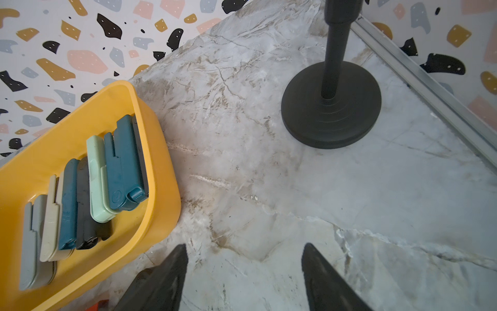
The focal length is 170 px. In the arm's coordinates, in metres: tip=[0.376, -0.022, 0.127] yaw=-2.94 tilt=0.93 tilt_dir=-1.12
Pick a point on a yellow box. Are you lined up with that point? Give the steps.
Yellow box: pixel (144, 226)
Spot straight below the gripper: (278, 247)
Error right in the picture ≈ -0.117 m
Error up in the picture ≈ 0.018 m
Picture right, in the arm's axes = (cos(yaw), sin(yaw)) = (cos(-2.94), sin(-2.94)) = (-0.980, -0.200)
Picture up, in the arm's axes = (-sin(yaw), cos(yaw)) = (0.200, -0.980)
Move = error right × picture right + error up × picture up = -0.117 × (-0.980, -0.200) + 0.018 × (0.200, -0.980) = (0.118, 0.006) m
Goal = tip + move = (0.376, -0.022) + (0.118, 0.006) = (0.494, -0.016) m
Length of the move = √(0.118² + 0.006²) = 0.118 m
Lined up (within 0.02 m)? 0.118 ≥ 0.02, so no
